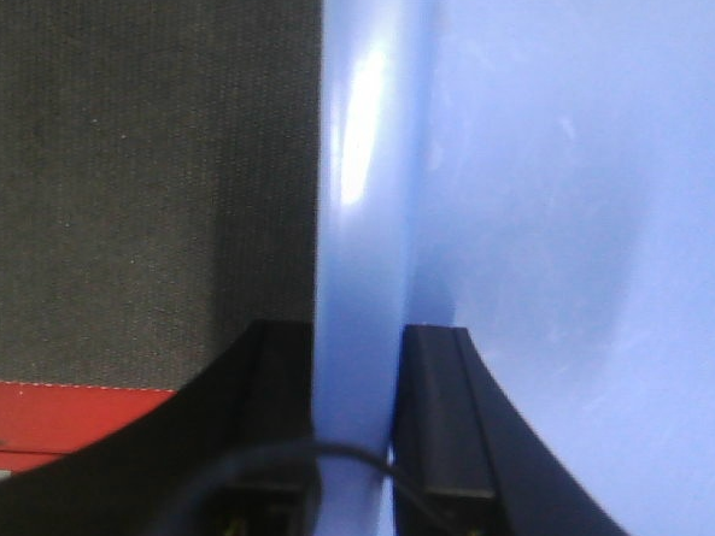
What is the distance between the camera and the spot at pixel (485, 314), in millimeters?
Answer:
143 mm
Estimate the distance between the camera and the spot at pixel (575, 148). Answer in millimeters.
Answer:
131 mm
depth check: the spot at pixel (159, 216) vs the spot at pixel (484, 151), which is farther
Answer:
the spot at pixel (159, 216)
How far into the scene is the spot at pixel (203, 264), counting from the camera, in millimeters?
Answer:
212 mm
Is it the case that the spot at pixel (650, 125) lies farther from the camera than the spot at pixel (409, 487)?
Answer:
yes
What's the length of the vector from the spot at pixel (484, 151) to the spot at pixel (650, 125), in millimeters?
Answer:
37 mm
